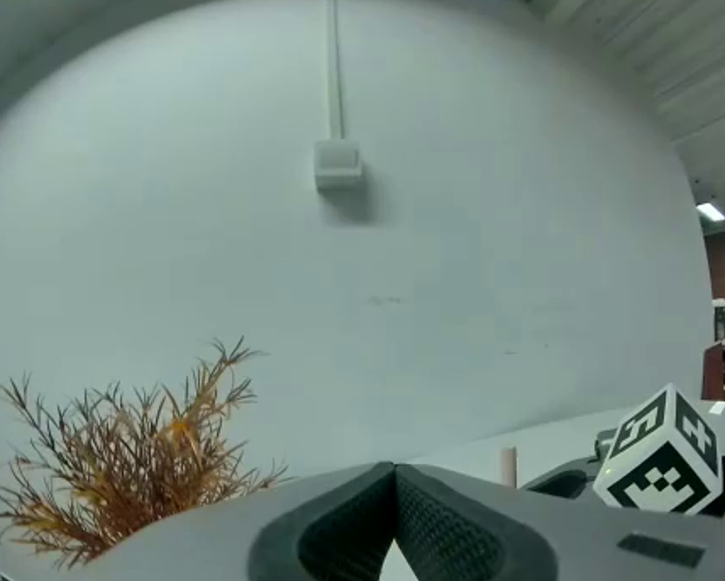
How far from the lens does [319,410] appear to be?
1.395 ft

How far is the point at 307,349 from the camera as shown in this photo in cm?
44.3

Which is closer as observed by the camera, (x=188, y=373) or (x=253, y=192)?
(x=188, y=373)

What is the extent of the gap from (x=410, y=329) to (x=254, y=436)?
1.152 ft

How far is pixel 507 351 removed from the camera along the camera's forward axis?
0.480 m

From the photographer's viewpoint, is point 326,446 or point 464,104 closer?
point 326,446

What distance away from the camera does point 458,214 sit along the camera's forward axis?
0.518 metres

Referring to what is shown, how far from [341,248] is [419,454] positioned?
426 mm

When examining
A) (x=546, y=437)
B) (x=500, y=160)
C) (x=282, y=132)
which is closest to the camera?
(x=546, y=437)

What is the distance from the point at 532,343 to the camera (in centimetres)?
48.9

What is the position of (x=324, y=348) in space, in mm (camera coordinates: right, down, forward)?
(-69, 101, 446)

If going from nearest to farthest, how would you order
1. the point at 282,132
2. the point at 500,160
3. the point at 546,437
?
the point at 546,437 < the point at 282,132 < the point at 500,160

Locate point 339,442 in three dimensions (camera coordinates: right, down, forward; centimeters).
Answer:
(-4.7, 27.6, 41.7)

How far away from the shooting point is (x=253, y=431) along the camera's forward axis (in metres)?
0.407

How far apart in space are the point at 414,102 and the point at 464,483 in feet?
2.364

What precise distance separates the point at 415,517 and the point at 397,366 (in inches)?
15.35

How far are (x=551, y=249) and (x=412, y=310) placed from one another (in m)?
0.394

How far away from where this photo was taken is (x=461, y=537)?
0.161 feet

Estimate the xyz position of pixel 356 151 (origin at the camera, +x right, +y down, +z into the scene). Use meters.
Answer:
(-0.015, -0.262, 0.469)

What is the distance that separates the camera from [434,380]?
0.455 m

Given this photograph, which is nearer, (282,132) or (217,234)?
(217,234)

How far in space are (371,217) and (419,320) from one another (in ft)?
0.713

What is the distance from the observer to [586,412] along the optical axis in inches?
18.79
